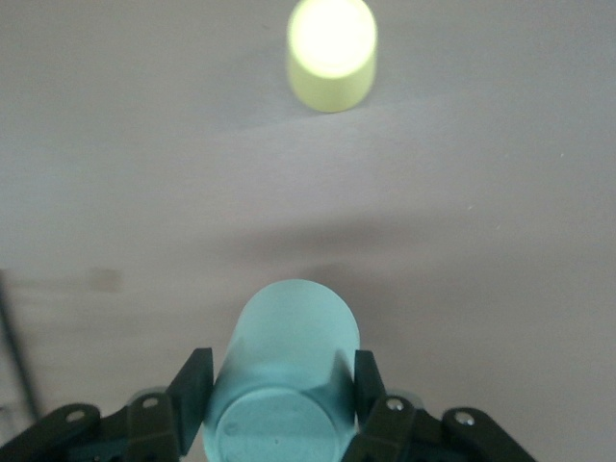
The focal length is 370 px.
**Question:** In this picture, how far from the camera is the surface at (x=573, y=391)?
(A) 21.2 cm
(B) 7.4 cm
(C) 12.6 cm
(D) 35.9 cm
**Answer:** D

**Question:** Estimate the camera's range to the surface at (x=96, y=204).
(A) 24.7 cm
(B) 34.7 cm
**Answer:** B

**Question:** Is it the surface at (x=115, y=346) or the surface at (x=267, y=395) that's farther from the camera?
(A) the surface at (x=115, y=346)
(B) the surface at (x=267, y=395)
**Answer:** A

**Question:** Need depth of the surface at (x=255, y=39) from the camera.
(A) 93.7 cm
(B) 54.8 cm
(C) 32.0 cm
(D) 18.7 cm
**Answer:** C

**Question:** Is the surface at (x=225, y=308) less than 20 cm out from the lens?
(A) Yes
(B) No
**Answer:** B

